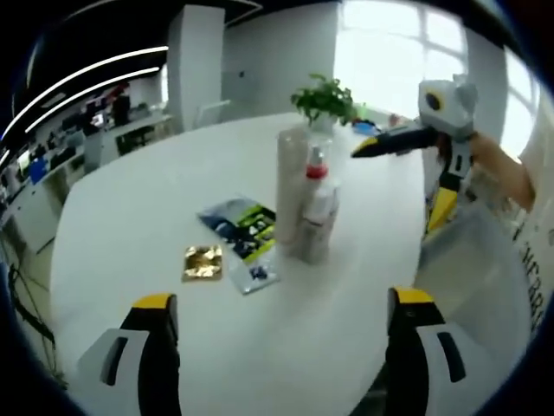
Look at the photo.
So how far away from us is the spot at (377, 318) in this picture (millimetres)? 192 millimetres.
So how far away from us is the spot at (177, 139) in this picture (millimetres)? 816 millimetres.
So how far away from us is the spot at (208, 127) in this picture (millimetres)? 1013 millimetres.
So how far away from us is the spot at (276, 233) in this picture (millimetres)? 258 millimetres.
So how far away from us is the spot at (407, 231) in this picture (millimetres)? 332 millimetres.
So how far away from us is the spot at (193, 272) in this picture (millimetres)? 242 millimetres.
